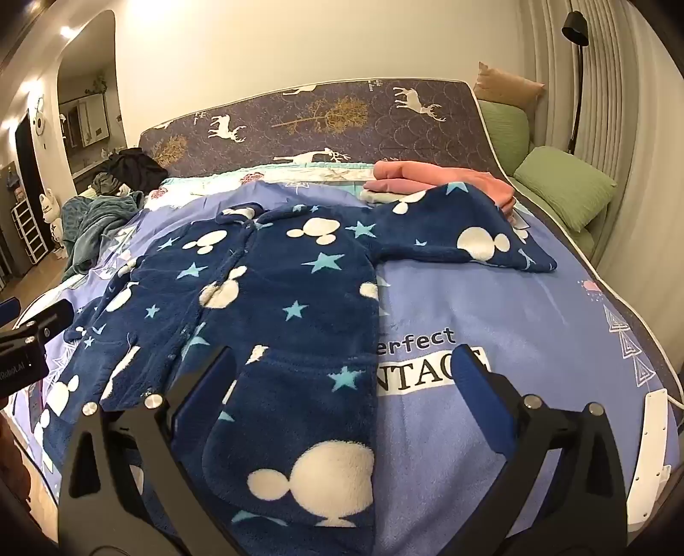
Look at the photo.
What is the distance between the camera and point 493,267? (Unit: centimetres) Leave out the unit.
34.6
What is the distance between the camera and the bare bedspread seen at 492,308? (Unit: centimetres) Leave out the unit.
27.5
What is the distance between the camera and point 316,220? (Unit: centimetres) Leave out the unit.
44.6
